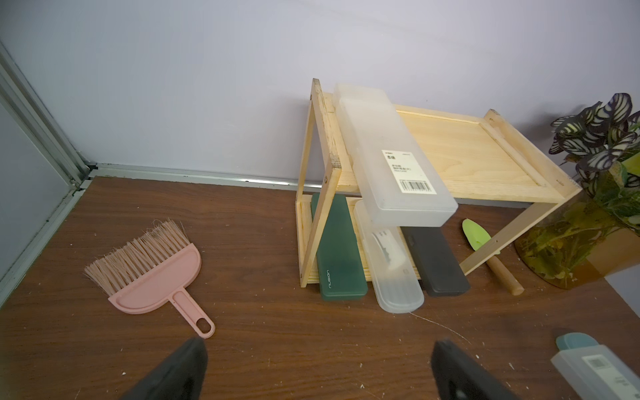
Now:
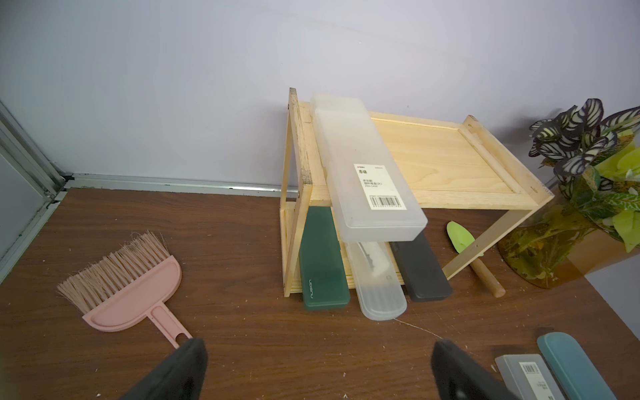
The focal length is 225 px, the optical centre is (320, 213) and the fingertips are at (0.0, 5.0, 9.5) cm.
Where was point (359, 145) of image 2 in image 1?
[385, 132]
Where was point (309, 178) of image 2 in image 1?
[337, 163]
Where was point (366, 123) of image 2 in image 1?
[391, 113]
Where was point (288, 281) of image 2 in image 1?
[305, 271]
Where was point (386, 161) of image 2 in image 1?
[413, 148]
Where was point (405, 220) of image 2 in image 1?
[435, 204]
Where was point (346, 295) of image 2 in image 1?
[363, 286]
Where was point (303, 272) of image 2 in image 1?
[320, 263]
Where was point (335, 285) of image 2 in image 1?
[352, 276]
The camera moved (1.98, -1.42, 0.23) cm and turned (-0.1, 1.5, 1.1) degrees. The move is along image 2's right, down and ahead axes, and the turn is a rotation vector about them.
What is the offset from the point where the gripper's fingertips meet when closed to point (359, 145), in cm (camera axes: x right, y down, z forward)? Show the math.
Match in image 1: (385, 132)
Lens distortion: small
With the camera's turn undone = (385, 132) rotated by (0.1, -1.5, -1.1) degrees = (377, 131)
Parallax in x = 377 - 359 = 18 px
Pixels from centre = 377 - 320 = 57 px
Depth = (focal length * move right - pixels from centre * move ahead) / parallax = (225 * 1.98 - 57 * 0.23) / 18 = (445.5 - 13.11) / 18 = 432.39 / 18 = 24.0 cm
Right of the camera ~ 4.2 cm
Down from the camera ~ -6.8 cm
From the fingertips = (right, down, depth) - fingertips = (4.2, -6.8, 24.0) - (0.0, 5.0, 9.5) = (4.2, -11.8, 14.5) cm
Would the fingertips close on that exact spot? no
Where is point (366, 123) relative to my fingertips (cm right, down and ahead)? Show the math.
Match in image 1: (391, 113)
Lens distortion: small
With the camera's turn undone = (391, 113) rotated by (0.1, -1.5, -1.1) degrees = (383, 112)
Parallax in x = 383 - 366 = 17 px
Pixels from centre = 383 - 320 = 63 px
Depth = (focal length * move right - pixels from centre * move ahead) / parallax = (225 * 1.98 - 63 * 0.23) / 17 = (445.5 - 14.49) / 17 = 431.01 / 17 = 25.4 cm
Right of the camera ~ 5.2 cm
Down from the camera ~ -9.5 cm
From the fingertips = (right, down, depth) - fingertips = (5.2, -9.5, 25.4) - (0.0, 5.0, 9.5) = (5.2, -14.5, 15.9) cm
Would the fingertips close on that exact spot? no
